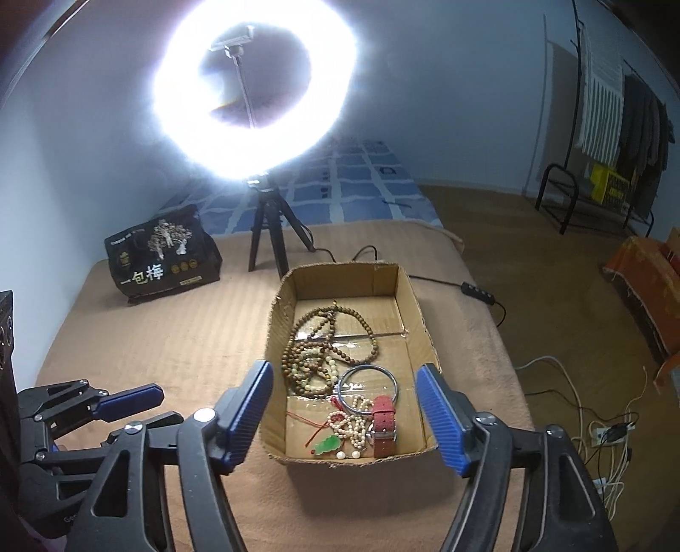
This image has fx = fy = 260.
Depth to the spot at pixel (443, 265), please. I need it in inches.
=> 18.6
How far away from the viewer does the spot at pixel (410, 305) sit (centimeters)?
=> 33.6
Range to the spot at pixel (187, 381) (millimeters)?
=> 314
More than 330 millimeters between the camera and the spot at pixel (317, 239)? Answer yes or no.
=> yes
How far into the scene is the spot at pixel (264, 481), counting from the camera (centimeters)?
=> 22.4
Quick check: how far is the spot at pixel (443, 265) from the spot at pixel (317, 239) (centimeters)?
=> 26.2
